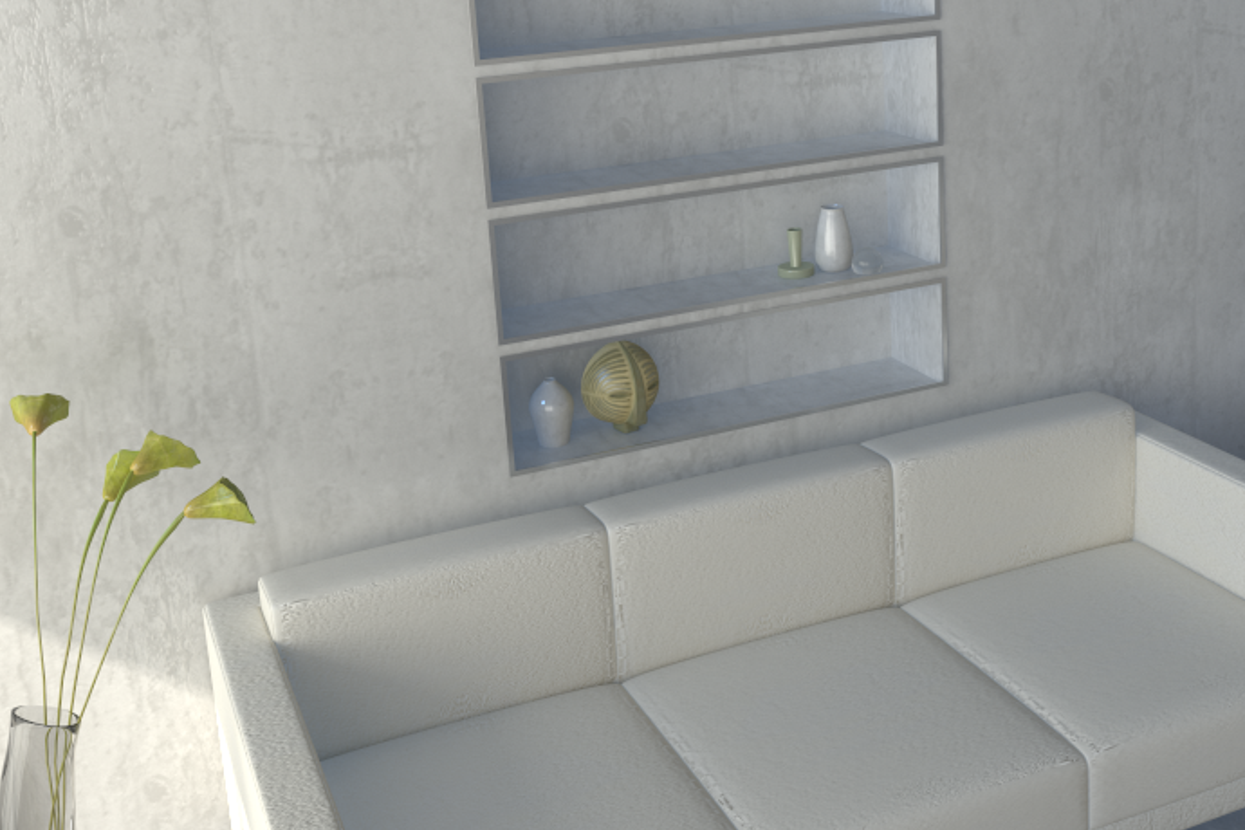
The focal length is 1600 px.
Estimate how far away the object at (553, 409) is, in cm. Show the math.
Edge pixels: (545, 378), (564, 445)
Physical size ≈ 13.3 cm
Size in pixels = sqrt((564 - 545)^2 + (445 - 378)^2) = 70 px
Depth = focal length * physical size / size in pixels = 1600 * 13.3 / 70 = 304.0 cm
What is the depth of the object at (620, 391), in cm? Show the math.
Edge pixels: (620, 340), (620, 431)
Physical size ≈ 17.6 cm
Size in pixels = 431 - 340 = 91 px
Depth = focal length * physical size / size in pixels = 1600 * 17.6 / 91 = 309.5 cm
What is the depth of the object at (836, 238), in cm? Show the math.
Edge pixels: (833, 204), (833, 272)
Physical size ≈ 13.9 cm
Size in pixels = 272 - 204 = 68 px
Depth = focal length * physical size / size in pixels = 1600 * 13.9 / 68 = 327.1 cm
